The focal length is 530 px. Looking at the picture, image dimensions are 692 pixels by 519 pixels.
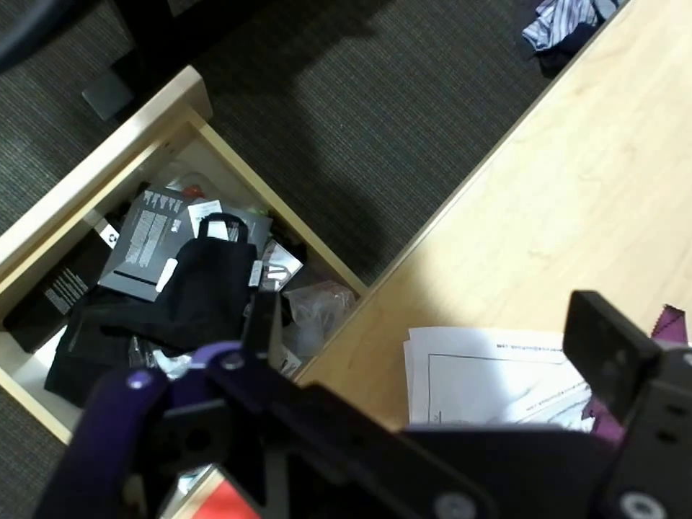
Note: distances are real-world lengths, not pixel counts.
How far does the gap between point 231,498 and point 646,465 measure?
394mm

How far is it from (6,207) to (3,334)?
2.179 feet

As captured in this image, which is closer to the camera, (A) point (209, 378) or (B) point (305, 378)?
(A) point (209, 378)

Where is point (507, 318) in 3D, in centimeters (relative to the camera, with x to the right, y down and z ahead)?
(14.3, 5.3, 47.4)

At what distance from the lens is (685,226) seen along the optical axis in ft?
1.653

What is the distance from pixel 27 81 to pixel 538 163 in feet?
3.634

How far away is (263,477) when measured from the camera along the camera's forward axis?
0.329 ft

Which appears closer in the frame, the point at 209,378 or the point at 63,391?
the point at 209,378

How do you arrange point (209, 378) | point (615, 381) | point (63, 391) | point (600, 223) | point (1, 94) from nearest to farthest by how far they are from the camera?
point (209, 378)
point (615, 381)
point (600, 223)
point (63, 391)
point (1, 94)

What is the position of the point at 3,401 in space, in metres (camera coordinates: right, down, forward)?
(-0.734, 0.306, 1.109)

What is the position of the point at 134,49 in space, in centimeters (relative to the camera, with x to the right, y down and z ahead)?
(-43.8, -43.5, 108.2)

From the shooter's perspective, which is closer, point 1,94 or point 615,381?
point 615,381

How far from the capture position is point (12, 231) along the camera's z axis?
0.500 m

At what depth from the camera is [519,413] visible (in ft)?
1.544

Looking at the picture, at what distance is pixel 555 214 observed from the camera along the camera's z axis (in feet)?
1.584

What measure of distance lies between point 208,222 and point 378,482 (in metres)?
0.520

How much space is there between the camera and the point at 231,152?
58.0 centimetres

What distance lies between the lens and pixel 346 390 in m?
0.452

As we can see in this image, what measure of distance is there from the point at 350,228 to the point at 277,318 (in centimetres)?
110.9

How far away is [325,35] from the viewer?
1242mm

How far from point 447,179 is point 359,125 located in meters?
0.250

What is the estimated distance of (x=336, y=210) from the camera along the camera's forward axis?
4.067 ft

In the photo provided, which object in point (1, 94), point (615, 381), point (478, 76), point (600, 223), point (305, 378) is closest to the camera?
point (615, 381)
